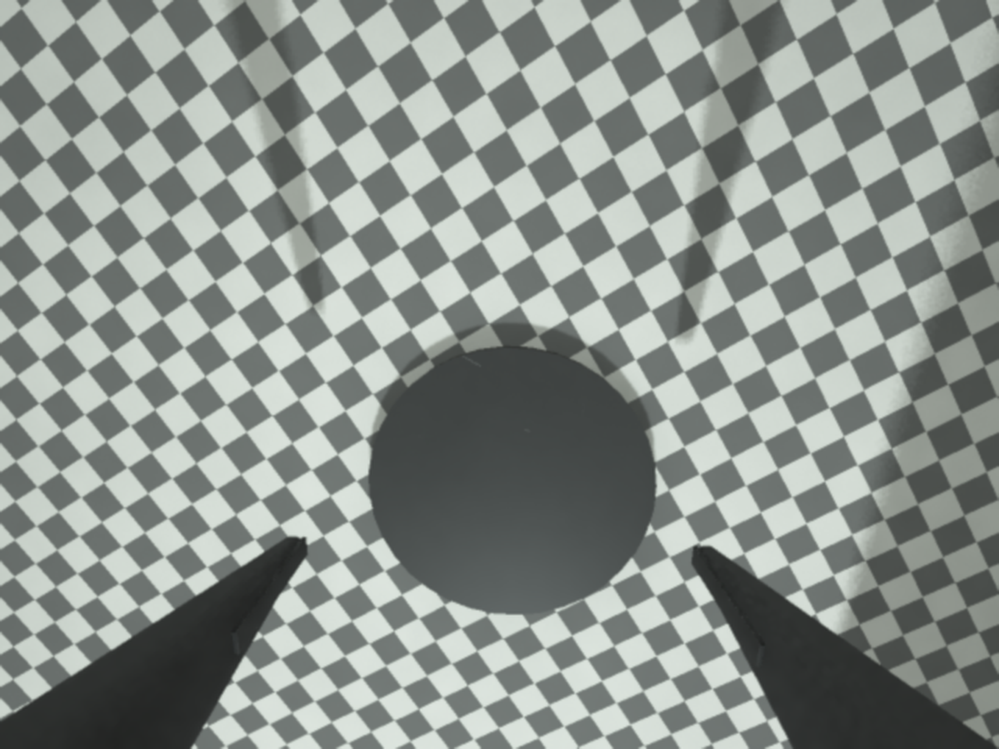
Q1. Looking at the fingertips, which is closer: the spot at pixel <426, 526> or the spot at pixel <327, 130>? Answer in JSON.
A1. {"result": "spot at pixel <426, 526>"}

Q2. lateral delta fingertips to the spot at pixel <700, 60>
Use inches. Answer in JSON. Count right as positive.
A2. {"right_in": 2.2}

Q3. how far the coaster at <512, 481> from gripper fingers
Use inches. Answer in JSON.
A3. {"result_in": 1.2}

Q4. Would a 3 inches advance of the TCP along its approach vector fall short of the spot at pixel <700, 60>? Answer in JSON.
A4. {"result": false}

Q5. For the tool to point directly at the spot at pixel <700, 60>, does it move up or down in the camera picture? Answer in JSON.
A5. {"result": "up"}

